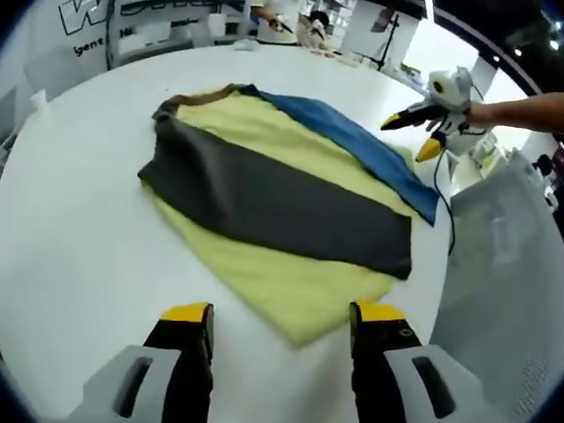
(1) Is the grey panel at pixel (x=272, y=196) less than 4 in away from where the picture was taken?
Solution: No
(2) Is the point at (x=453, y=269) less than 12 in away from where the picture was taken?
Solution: Yes
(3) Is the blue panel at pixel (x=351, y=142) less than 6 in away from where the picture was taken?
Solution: No
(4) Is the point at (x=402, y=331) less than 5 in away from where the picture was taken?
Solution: Yes
